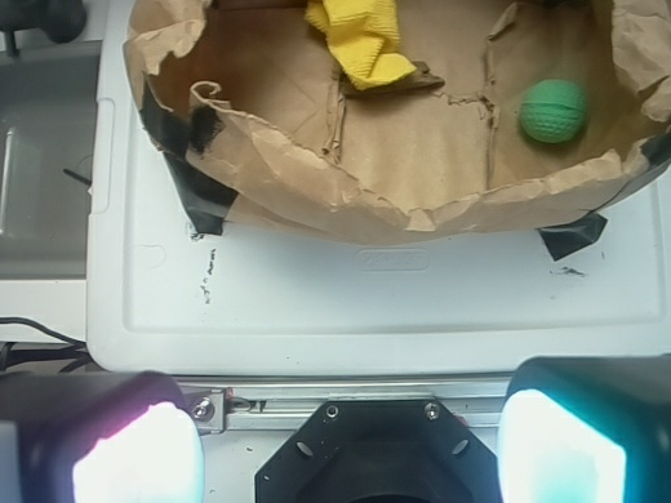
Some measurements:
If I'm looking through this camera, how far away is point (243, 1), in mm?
The depth is 285 mm.

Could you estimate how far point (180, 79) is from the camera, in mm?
185 mm from the camera.

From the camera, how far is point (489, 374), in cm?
About 27.1 cm.

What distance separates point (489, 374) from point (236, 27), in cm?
I get 28.8 cm.

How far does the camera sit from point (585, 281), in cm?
27.5 cm, roughly.

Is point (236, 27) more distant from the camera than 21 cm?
Yes.

